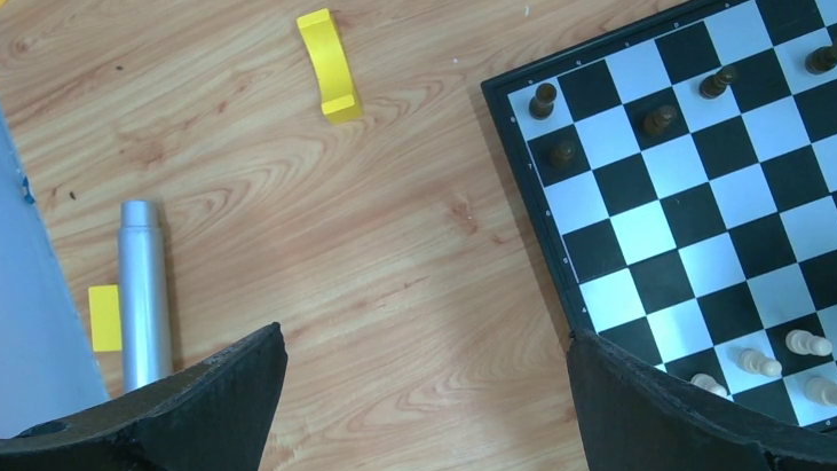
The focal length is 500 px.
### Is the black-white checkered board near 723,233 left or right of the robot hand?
right

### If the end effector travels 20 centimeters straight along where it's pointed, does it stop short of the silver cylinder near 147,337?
No.

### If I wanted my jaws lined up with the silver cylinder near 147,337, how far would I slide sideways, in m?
left by 0.21

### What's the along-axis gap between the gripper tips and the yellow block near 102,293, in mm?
146

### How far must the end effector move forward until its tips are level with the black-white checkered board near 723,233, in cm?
16

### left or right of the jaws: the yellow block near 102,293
left

